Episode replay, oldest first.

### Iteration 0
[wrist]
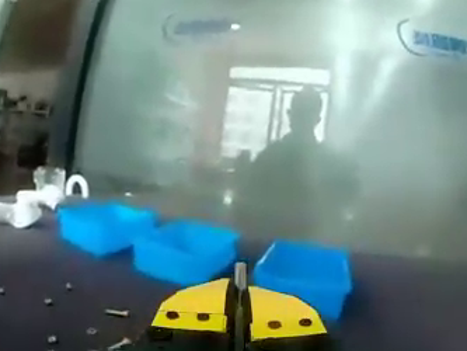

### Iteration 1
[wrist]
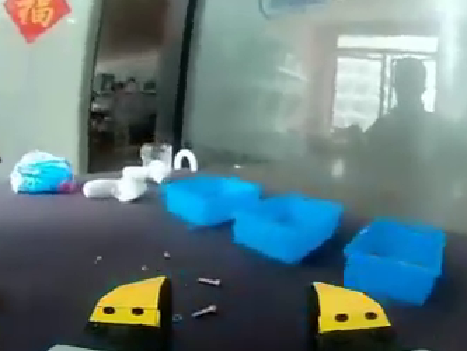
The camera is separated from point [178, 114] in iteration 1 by 100.5 cm.
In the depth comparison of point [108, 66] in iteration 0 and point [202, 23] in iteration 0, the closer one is point [202, 23] in iteration 0.
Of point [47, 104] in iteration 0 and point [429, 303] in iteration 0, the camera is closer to point [429, 303] in iteration 0.
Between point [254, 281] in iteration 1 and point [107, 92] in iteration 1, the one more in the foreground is point [254, 281] in iteration 1.
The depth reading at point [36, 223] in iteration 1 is 39.8 cm.
